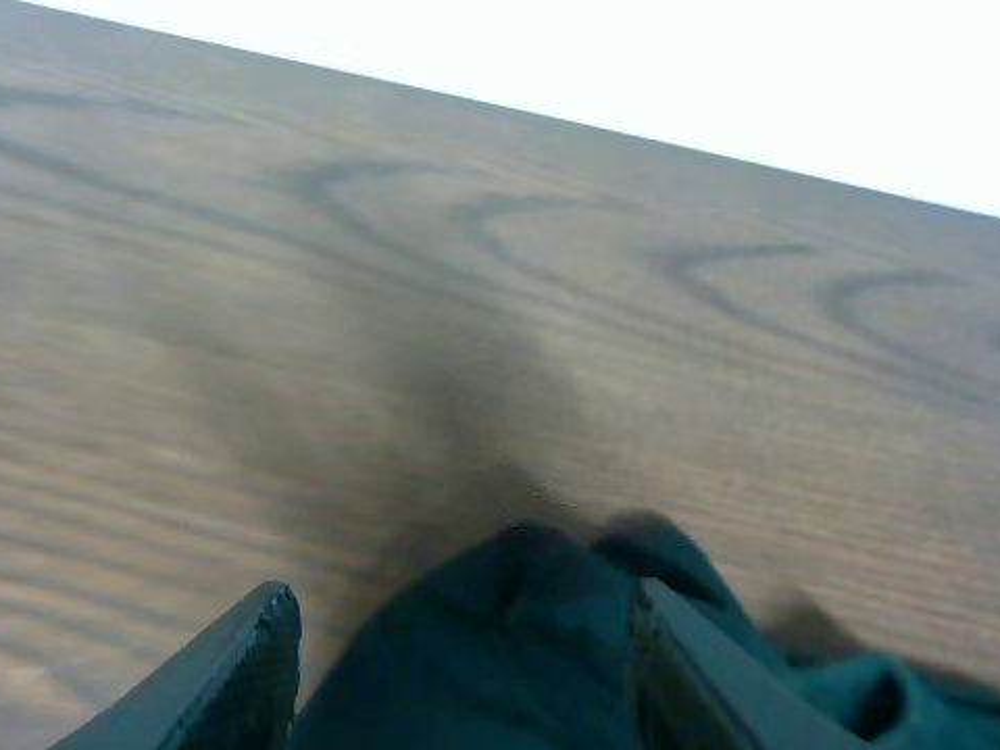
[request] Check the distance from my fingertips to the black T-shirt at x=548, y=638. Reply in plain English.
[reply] The gap from the gripper tips to the black T-shirt at x=548, y=638 is around 6.5 in.
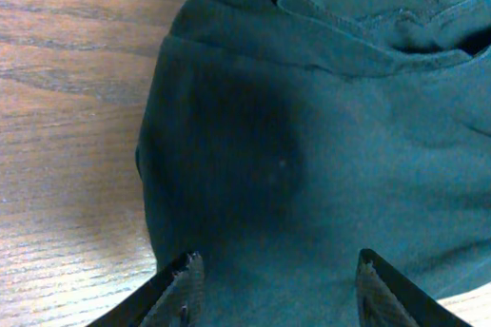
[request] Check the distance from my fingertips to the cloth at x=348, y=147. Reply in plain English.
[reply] The gap from the gripper tips to the cloth at x=348, y=147 is around 3.4 in.
